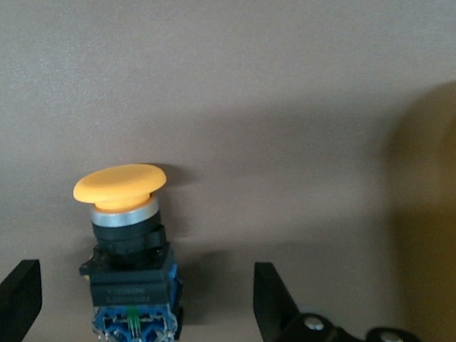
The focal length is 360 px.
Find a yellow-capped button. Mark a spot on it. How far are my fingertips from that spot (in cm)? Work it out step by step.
Where the fingertips would meet: pixel (151, 271), depth: about 16.4 cm
Yellow-capped button: pixel (120, 188), depth: about 14.4 cm
Forward = object depth - fingertip depth = 14.4 - 16.4 = -2.0 cm
Right of the fingertips: about -1.1 cm
Down from the fingertips: about -4.0 cm
Total distance = sqrt(forward^2 + right^2 + down^2) = sqrt((-2.0)^2 + (-1.1)^2 + (-4.0)^2) = 4.6 cm
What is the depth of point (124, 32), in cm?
16.7
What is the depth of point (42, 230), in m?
0.183
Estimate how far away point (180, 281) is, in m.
0.171
